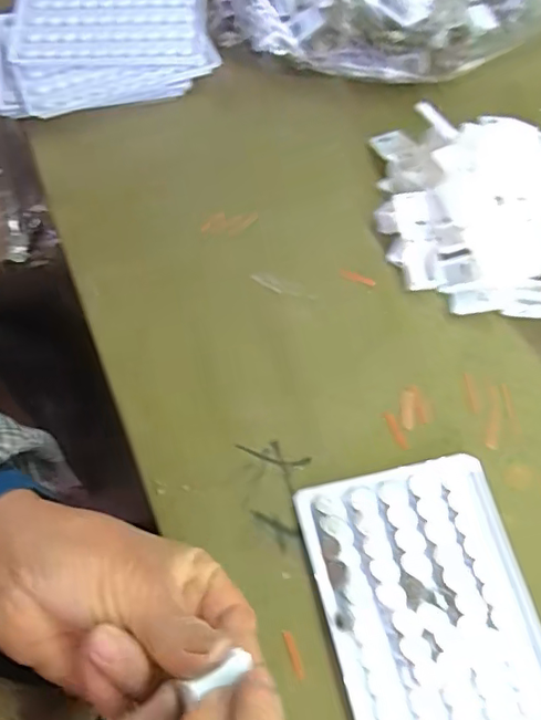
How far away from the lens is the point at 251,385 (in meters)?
0.352

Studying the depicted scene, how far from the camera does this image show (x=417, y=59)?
17.75 inches

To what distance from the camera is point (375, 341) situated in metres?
0.364

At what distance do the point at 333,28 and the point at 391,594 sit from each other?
344 mm

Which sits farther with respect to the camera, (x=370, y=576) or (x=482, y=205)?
(x=482, y=205)

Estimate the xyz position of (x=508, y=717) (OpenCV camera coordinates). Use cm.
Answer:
(10.5, 16.0, 28.0)

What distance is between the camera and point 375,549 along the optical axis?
1.005 ft

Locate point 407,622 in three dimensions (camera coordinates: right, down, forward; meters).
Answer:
(0.063, 0.123, 0.291)

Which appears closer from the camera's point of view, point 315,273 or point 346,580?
point 346,580

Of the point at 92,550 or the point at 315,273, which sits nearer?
the point at 92,550

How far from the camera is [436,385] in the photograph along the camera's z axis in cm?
35.4

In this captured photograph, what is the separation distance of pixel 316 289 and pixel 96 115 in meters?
0.193

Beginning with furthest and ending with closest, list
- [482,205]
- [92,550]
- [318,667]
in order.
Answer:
1. [482,205]
2. [318,667]
3. [92,550]

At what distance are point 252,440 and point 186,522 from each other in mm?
55

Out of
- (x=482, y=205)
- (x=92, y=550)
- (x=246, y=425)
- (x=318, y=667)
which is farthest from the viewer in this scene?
(x=482, y=205)

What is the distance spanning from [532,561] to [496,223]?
18.6 cm

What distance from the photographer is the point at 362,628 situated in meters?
0.295

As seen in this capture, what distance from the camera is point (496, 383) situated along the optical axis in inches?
14.01

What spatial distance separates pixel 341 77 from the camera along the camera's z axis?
0.455m

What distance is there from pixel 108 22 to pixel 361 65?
0.565 feet

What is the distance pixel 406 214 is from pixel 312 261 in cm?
6.1

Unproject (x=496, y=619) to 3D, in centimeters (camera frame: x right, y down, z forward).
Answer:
(10.4, 12.3, 29.7)

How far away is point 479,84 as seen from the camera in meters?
0.460
